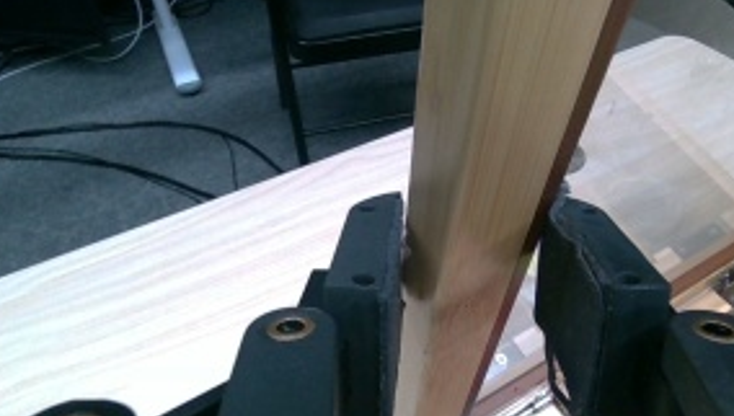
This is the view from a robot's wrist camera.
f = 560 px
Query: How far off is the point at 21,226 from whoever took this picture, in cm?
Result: 131.7 cm
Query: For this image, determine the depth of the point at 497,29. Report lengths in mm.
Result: 65 mm
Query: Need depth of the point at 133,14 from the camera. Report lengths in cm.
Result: 191.5 cm
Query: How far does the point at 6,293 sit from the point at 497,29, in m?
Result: 0.382 m
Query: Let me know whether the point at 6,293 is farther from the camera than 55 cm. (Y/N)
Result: N
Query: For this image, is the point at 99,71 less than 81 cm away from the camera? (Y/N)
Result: N
